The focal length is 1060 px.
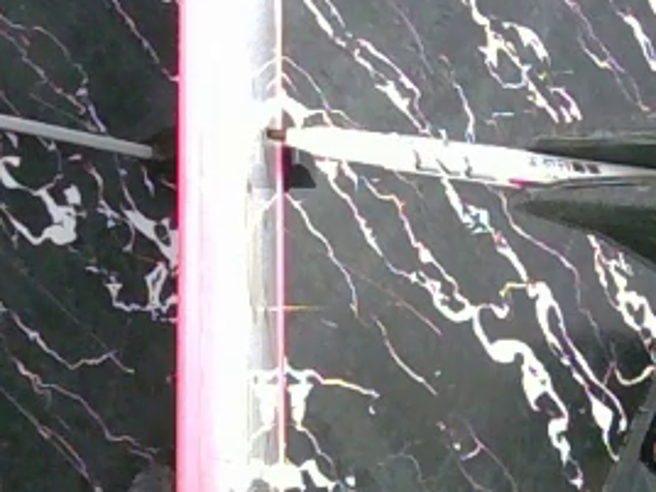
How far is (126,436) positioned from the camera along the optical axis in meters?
0.388

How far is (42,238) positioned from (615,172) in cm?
19.9

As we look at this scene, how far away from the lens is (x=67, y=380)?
14.85 inches

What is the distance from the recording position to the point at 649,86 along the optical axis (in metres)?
0.706

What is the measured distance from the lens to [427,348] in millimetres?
513

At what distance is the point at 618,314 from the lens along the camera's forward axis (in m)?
0.628

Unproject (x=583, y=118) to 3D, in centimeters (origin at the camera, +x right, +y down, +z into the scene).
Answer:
(14.7, -7.2, 64.6)

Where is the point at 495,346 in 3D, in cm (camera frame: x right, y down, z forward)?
(8.4, 5.2, 54.8)

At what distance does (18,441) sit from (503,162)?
188 mm

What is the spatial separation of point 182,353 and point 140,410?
0.286 meters

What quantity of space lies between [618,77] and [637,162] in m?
0.386

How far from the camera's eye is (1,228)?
373 millimetres

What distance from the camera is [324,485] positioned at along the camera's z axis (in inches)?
17.74

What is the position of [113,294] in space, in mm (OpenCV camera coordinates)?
(-82, 19, 399)

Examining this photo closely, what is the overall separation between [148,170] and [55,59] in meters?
0.055

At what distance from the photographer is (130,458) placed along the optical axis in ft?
1.270

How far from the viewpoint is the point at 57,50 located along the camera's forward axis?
0.408m
